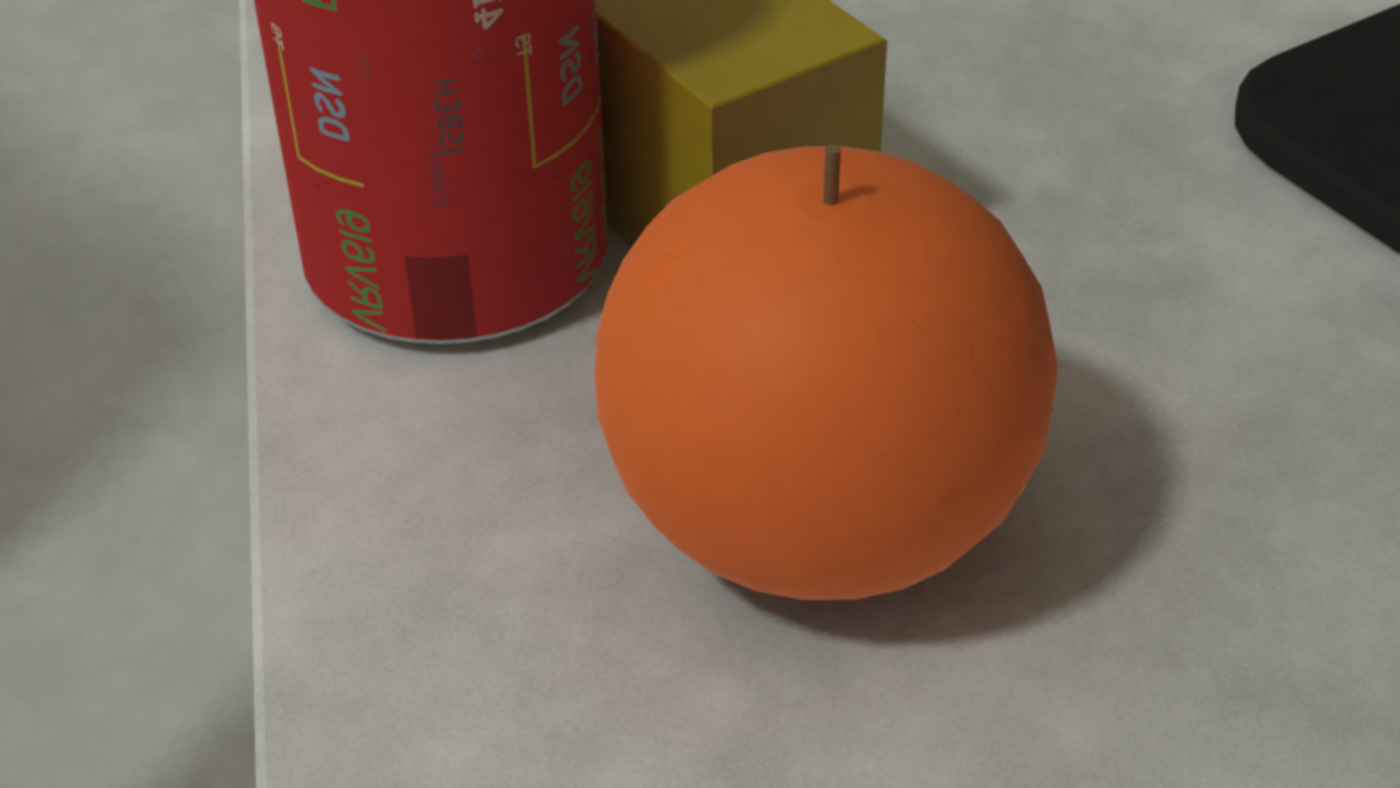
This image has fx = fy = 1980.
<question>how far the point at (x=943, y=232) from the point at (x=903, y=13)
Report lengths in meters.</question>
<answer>0.200 meters</answer>
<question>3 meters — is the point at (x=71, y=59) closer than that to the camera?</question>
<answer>yes</answer>
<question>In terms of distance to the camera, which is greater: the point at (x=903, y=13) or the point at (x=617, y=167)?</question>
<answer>the point at (x=903, y=13)</answer>
